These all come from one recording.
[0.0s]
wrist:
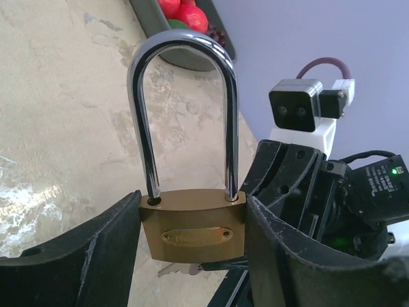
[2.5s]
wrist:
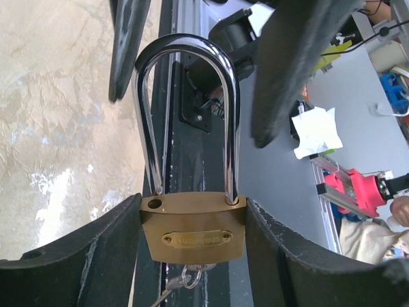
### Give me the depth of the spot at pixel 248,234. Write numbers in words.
Twelve centimetres

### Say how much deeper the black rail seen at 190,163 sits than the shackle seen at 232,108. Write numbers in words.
Thirty centimetres

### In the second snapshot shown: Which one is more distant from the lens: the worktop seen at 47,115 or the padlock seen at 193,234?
The worktop

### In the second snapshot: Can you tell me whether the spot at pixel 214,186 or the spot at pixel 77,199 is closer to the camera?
The spot at pixel 77,199

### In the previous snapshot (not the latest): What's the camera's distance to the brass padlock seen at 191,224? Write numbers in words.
Thirteen centimetres

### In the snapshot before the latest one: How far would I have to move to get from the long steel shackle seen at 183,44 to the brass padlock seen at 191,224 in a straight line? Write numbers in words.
Eight centimetres

